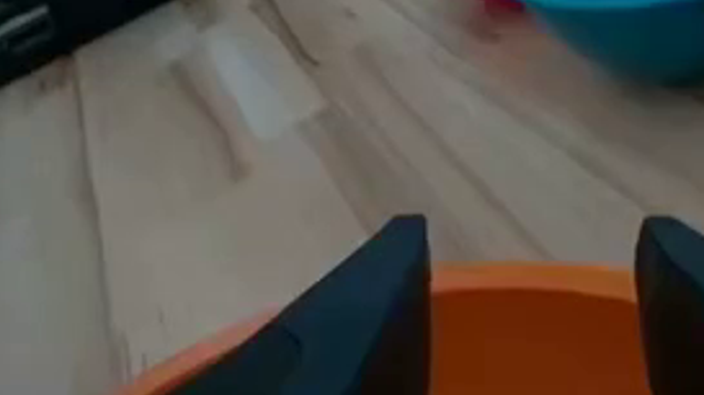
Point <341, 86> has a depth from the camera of 47.6 centimetres.
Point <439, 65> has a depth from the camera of 44.9 centimetres.
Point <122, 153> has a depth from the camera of 52.5 centimetres.
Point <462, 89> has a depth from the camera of 42.2 centimetres.
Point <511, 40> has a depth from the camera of 44.1 centimetres.
